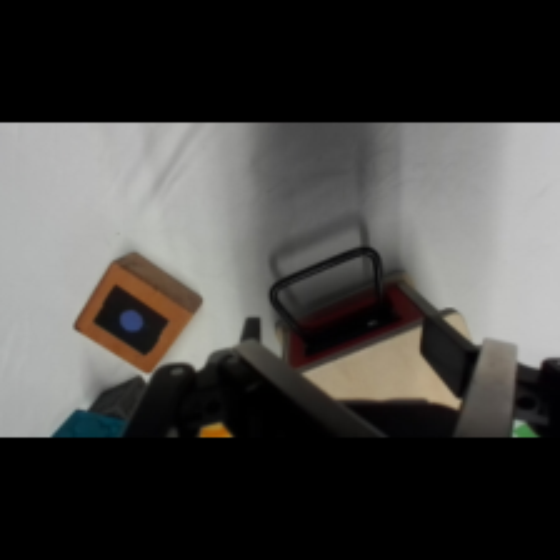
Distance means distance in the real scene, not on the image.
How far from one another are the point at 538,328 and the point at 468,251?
126 mm

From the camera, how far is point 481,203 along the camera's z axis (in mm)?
295

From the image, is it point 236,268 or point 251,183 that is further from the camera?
point 236,268

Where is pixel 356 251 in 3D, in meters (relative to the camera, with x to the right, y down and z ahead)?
(0.065, -0.028, 0.261)

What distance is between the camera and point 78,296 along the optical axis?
33.0 centimetres

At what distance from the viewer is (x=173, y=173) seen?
0.29m

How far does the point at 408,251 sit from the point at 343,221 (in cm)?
7.5

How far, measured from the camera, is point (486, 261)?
0.31m

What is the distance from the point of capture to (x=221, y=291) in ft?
1.07

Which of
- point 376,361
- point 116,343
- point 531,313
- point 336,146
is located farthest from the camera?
point 531,313

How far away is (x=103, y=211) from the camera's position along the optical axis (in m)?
0.30

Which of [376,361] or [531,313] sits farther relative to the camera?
[531,313]

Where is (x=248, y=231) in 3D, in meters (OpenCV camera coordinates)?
(-0.033, -0.053, 0.307)

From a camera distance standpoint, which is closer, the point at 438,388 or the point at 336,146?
the point at 438,388

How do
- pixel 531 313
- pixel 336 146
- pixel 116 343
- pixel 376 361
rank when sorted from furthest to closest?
1. pixel 531 313
2. pixel 116 343
3. pixel 336 146
4. pixel 376 361

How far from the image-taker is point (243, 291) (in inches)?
12.84

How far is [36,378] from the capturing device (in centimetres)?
36.3

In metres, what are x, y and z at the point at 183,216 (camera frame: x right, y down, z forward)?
(-0.098, -0.068, 0.303)

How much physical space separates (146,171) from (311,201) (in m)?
0.16

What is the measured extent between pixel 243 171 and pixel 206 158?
1.45 inches

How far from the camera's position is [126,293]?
289 millimetres

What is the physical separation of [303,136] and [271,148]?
0.03 meters

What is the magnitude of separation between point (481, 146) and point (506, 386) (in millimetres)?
276
